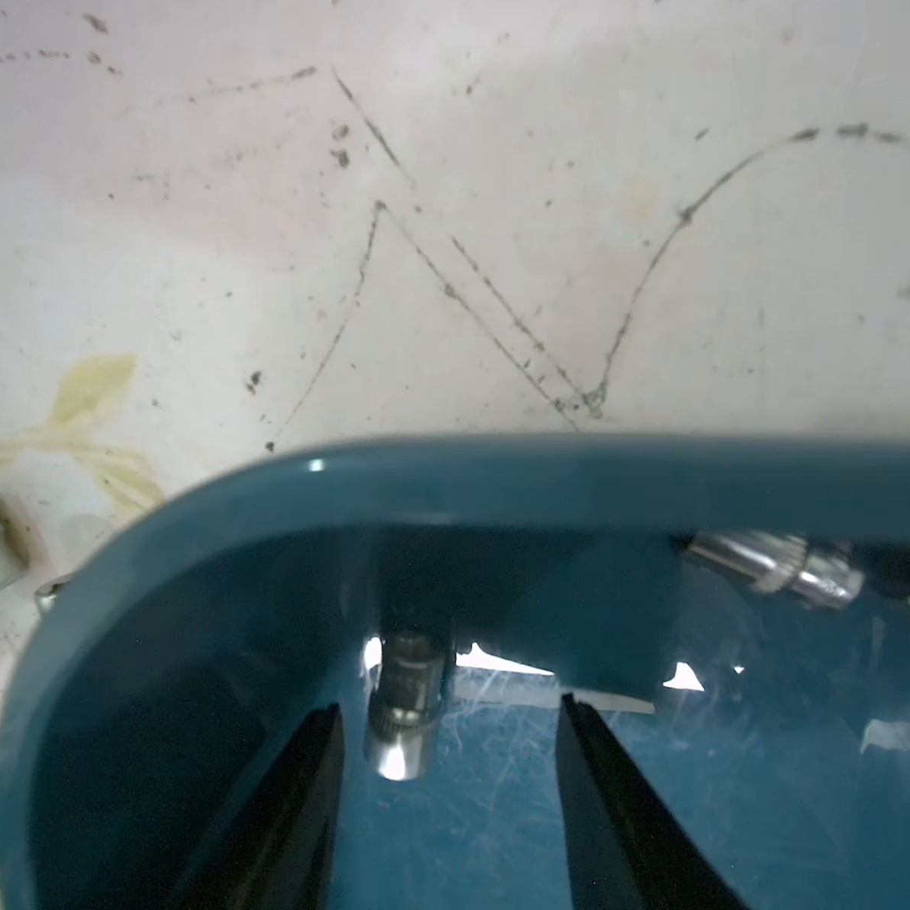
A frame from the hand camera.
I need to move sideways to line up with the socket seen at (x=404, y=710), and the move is 9 mm left.
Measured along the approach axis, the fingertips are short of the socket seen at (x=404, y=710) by 14 mm.
